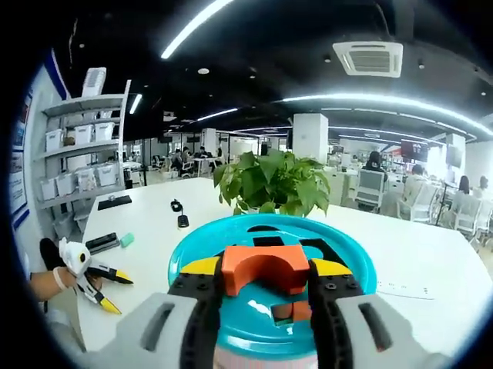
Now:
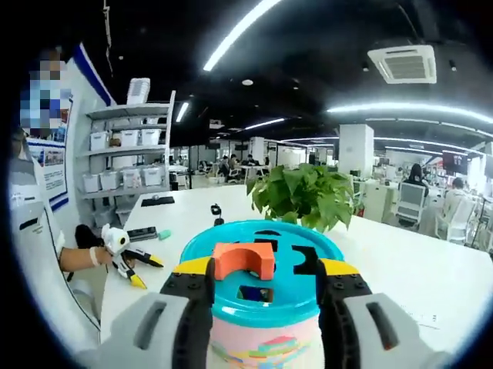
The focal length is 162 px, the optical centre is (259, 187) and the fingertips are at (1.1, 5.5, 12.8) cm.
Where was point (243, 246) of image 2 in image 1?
[265, 251]
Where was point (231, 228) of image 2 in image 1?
[223, 226]
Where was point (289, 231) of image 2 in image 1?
[288, 224]
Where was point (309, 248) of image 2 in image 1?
[319, 240]
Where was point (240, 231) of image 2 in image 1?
[234, 228]
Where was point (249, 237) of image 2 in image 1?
[246, 235]
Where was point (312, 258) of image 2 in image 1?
[330, 251]
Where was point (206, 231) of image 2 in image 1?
[195, 230]
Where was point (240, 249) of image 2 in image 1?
[262, 255]
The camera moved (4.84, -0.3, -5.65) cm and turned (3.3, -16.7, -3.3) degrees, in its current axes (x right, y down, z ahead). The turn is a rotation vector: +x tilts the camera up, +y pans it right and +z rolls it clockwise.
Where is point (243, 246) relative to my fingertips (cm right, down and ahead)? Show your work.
Match in image 1: (265, 251)
Lens distortion: small
Without the rotation = (265, 251) rotated by (-3.3, 16.7, 3.3) degrees = (311, 268)
Parallax in x = 311 - 243 = 68 px
Pixels from centre = 311 - 259 = 52 px
Depth = (focal length · move right - pixels from centre · move ahead) / parallax = (162 · 4.84 - 52 · (-5.65)) / 68 = (784.08 - (-293.8)) / 68 = 1077.88 / 68 = 15.9 cm
Right of the camera ≈ -1.6 cm
Down from the camera ≈ 6.0 cm
From the fingertips = (right, down, depth) - fingertips = (-1.6, 6.0, 15.9) - (1.1, 5.5, 12.8) = (-2.7, 0.5, 3.1) cm
Would the fingertips close on that exact spot? no
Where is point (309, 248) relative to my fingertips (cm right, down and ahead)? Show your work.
Match in image 1: (319, 240)
Lens distortion: small
Without the rotation = (319, 240) rotated by (-3.3, 16.7, 3.3) degrees = (379, 267)
Parallax in x = 379 - 309 = 70 px
Pixels from centre = 379 - 259 = 120 px
Depth = (focal length · move right - pixels from centre · move ahead) / parallax = (162 · 4.84 - 120 · (-5.65)) / 70 = (784.08 - (-678)) / 70 = 1462.08 / 70 = 20.9 cm
Right of the camera ≈ 7.0 cm
Down from the camera ≈ 8.6 cm
From the fingertips = (right, down, depth) - fingertips = (7.0, 8.6, 20.9) - (1.1, 5.5, 12.8) = (5.9, 3.1, 8.1) cm
Would the fingertips close on that exact spot? no
